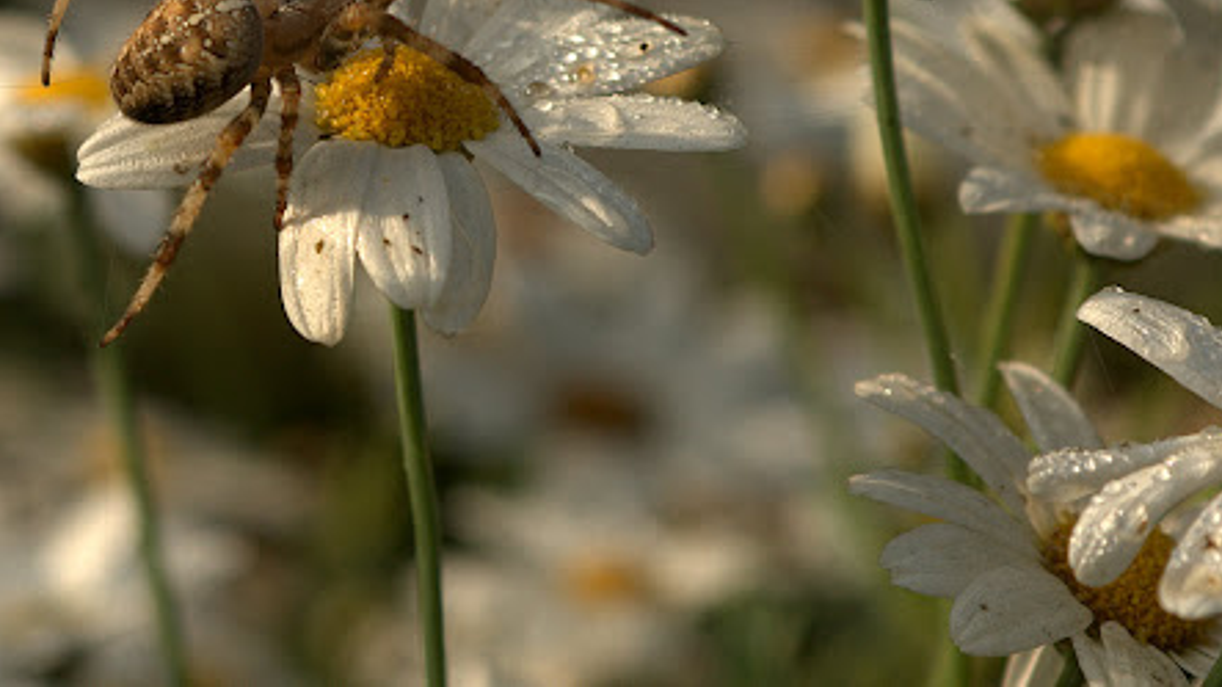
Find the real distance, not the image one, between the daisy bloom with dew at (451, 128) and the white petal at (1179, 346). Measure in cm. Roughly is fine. 5
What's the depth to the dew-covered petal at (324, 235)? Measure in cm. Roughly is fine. 19
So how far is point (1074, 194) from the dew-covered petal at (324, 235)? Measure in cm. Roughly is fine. 5
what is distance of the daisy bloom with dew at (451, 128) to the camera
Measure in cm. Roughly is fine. 19
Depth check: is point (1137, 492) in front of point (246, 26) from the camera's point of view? Yes
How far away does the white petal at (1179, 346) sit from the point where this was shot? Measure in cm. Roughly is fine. 18
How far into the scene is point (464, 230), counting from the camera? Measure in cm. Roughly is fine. 19
